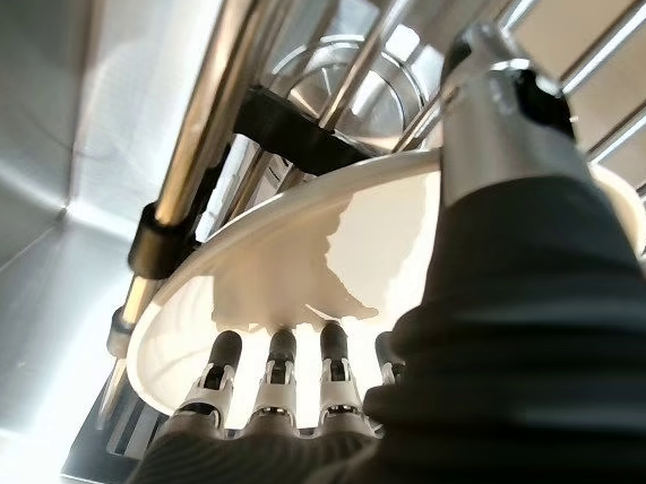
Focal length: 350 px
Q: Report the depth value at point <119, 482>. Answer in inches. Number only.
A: 7.1
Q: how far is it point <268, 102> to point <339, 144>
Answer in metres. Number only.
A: 0.031
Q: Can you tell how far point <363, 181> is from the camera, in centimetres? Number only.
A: 8.0
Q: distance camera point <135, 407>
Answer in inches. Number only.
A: 7.8
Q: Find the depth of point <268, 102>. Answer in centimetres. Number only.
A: 12.9
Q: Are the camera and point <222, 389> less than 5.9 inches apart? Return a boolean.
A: True
